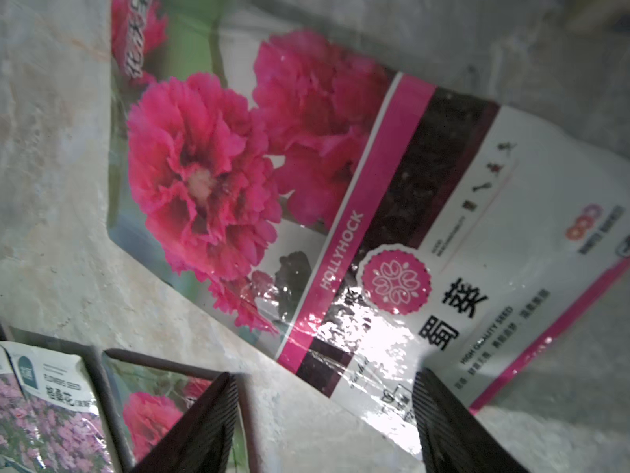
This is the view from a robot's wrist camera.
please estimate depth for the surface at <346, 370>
0.103 m.

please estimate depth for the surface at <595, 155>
0.067 m.

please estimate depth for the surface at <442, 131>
0.073 m.

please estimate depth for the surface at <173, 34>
0.097 m.

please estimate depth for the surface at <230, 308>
0.118 m.

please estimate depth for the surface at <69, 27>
0.117 m.

